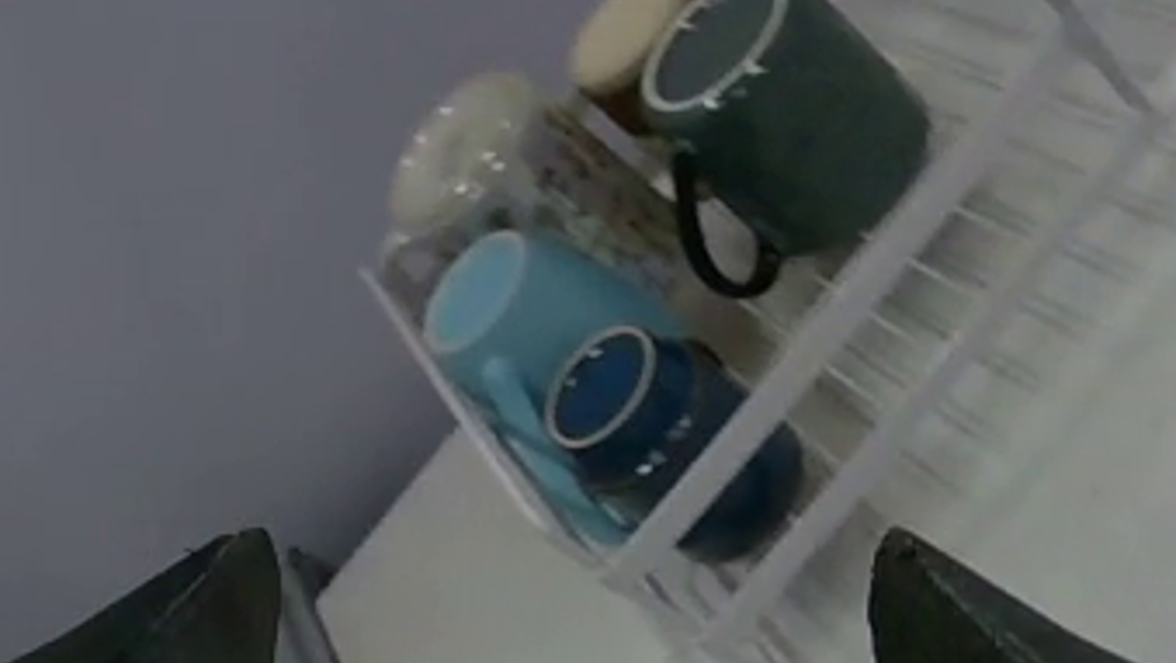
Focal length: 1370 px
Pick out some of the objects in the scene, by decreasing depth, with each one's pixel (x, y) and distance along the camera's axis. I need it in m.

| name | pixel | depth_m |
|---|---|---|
| light blue mug | [515, 307] | 0.512 |
| dark blue mug | [633, 407] | 0.461 |

